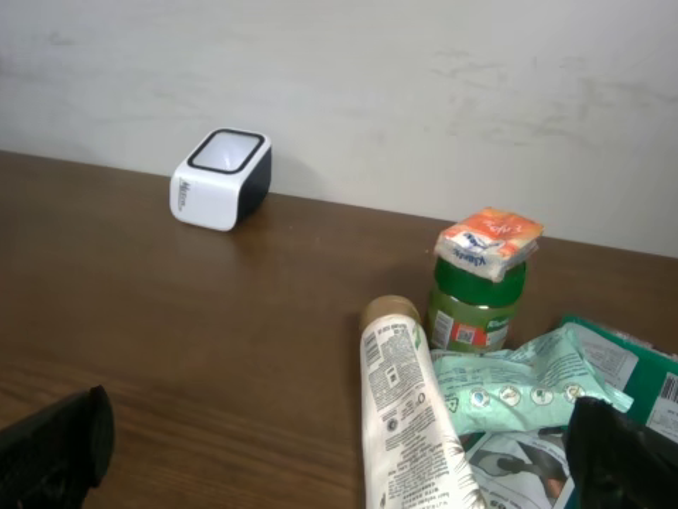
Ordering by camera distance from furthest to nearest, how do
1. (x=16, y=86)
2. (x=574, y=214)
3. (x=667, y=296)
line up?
(x=16, y=86) → (x=574, y=214) → (x=667, y=296)

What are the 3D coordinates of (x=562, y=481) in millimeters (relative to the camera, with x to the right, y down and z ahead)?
(130, 132, 268)

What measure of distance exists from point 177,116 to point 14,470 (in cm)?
63.5

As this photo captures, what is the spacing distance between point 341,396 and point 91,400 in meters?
0.26

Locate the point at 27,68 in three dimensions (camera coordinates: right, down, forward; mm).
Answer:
(-452, -269, 648)

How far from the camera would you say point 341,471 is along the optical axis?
27.9 cm

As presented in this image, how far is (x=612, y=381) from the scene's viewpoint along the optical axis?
348 millimetres

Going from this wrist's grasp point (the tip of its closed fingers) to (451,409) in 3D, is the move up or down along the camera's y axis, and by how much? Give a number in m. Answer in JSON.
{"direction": "down", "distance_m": 0.063}

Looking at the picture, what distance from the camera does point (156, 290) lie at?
42.5cm

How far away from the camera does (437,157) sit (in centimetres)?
59.0

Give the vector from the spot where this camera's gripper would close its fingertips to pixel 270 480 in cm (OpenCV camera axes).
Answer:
(-3.8, 9.8, 17.4)

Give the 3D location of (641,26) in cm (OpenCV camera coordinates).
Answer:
(31.8, -24.0, 48.3)

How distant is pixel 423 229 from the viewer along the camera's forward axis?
23.27 inches

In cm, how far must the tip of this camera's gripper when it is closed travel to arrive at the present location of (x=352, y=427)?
22.9

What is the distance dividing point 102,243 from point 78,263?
0.04 meters

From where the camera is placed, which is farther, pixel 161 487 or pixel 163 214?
pixel 163 214

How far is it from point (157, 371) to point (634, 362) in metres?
0.37

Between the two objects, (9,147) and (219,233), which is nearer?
(219,233)

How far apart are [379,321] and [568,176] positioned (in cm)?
37.1

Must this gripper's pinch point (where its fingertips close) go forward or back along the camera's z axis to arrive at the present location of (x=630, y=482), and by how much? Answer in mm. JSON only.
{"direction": "back", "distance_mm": 19}

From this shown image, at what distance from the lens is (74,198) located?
0.59 meters

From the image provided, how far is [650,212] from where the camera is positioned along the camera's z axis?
22.35 inches

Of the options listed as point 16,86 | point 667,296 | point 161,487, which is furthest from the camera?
point 16,86

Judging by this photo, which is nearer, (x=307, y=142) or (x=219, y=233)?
(x=219, y=233)

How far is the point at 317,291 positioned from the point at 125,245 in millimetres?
222

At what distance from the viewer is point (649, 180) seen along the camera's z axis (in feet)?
1.81

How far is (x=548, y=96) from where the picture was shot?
531 mm
